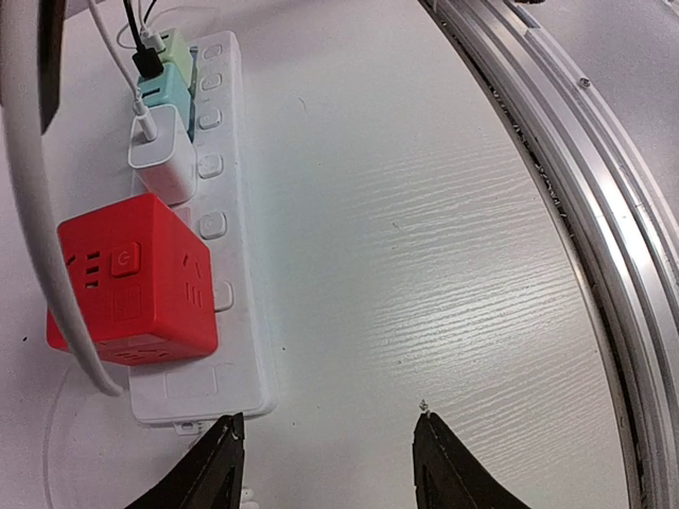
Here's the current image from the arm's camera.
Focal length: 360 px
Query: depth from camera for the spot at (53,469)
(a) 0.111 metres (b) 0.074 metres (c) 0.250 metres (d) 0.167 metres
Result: d
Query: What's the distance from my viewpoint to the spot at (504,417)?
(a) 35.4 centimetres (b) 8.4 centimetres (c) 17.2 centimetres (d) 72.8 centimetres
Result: c
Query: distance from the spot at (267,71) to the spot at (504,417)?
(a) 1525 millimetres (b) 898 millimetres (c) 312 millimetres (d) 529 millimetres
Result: c
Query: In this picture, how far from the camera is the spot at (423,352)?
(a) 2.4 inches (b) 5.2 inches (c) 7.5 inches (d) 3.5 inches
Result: c
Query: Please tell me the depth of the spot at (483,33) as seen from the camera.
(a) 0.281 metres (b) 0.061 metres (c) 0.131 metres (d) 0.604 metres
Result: a
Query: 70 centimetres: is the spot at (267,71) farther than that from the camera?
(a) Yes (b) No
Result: b
